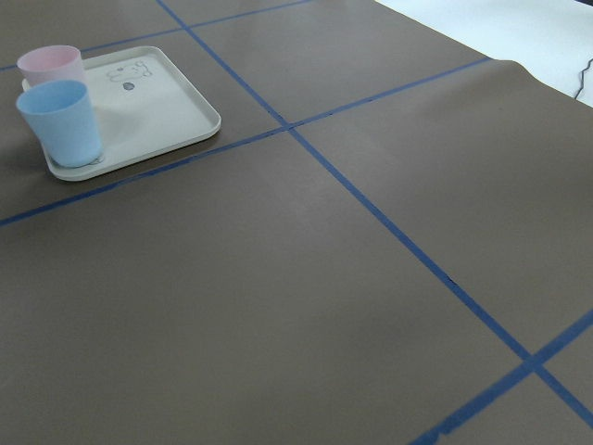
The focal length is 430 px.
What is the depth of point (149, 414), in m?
0.322
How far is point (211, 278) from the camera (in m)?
0.411
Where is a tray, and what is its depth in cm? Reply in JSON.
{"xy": [151, 113], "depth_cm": 61.4}
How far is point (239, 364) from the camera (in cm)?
35.0
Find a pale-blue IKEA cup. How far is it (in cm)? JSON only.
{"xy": [72, 148], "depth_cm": 51.1}
